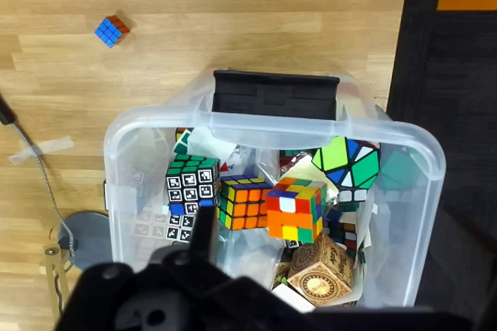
Operator: Would the tan cube seen at (321, 274) go between two walls 17 centimeters apart? Reply YES or NO.
Robot: YES
